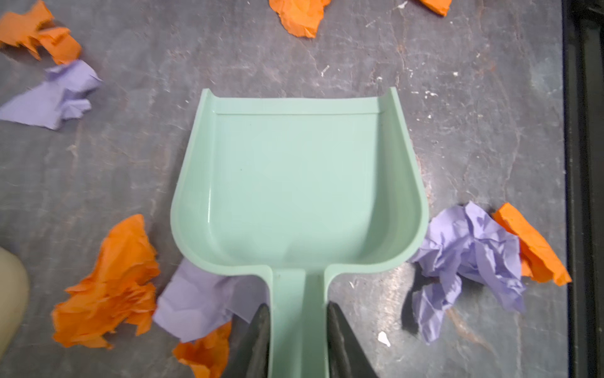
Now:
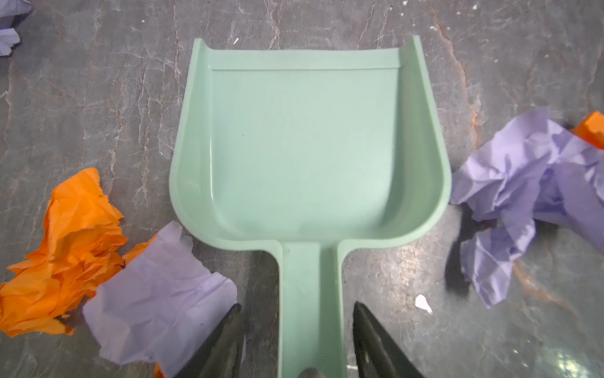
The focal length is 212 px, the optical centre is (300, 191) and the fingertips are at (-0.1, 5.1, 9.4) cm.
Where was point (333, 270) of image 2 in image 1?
[319, 295]
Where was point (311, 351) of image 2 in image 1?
[296, 370]
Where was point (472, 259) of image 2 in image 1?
[419, 306]
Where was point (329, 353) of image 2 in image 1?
[311, 373]
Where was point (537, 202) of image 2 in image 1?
[463, 267]
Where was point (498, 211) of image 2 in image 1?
[438, 271]
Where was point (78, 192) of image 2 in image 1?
[126, 232]
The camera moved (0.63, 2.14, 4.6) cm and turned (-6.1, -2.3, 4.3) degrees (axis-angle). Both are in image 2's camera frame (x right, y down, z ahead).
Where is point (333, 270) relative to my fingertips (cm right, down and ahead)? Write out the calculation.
Same point in image 1: (319, 295)
Lens distortion: small, but non-square pixels can throw off triangulation
Depth by eye ≈ 9.2 cm
Right of the camera ≈ 1.5 cm
Down from the camera ≈ 3.2 cm
From the fingertips = (right, down, depth) - fingertips = (1.5, 3.2, 9.2) - (-0.1, 5.1, 9.4) = (1.6, -1.9, -0.2) cm
Between the fingers? no
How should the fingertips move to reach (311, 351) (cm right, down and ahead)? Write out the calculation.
Same point in image 1: (296, 370)
Lens distortion: small, but non-square pixels can throw off triangulation
Depth by eye ≈ 8.4 cm
Right of the camera ≈ 0.5 cm
Down from the camera ≈ 5.9 cm
From the fingertips = (right, down, depth) - fingertips = (0.5, 5.9, 8.4) - (-0.1, 5.1, 9.4) = (0.6, 0.8, -1.0) cm
Between the fingers? yes
